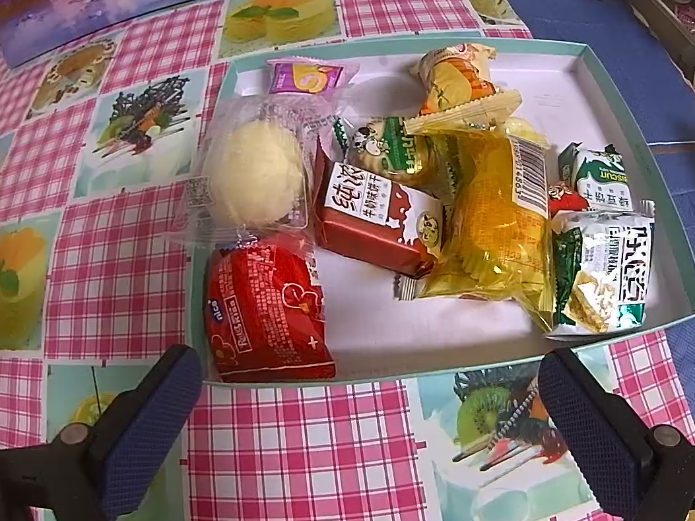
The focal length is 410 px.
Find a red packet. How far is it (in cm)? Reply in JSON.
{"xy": [264, 312], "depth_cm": 18.0}
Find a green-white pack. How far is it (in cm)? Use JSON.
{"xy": [608, 272], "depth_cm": 18.3}
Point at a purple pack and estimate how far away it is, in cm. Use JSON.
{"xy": [307, 74], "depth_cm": 25.0}
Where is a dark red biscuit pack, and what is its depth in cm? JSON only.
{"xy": [373, 219], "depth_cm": 19.2}
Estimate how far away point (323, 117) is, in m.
0.241
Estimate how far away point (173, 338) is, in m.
0.216
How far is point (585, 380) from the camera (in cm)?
8.0
